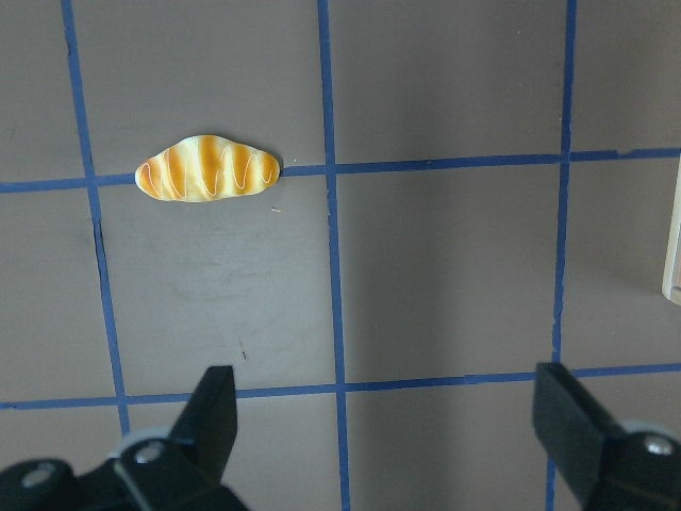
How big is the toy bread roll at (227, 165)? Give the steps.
Physical span ≈ 13.3 cm
Edges: (136, 177), (277, 159)
Span in pixels = √((277 − 136)² + (177 − 159)²) = 142 px
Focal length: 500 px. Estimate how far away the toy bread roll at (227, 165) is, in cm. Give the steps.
Distance = focal length × physical span ÷ span in pixels = 500 × 13.3 ÷ 142 = 46.8 cm
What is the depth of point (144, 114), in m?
0.482
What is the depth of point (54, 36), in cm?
46.6
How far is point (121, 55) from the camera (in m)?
0.471
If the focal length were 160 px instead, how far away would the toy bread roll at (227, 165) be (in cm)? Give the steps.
Distance = focal length × physical span ÷ span in pixels = 160 × 13.3 ÷ 142 = 15.0 cm
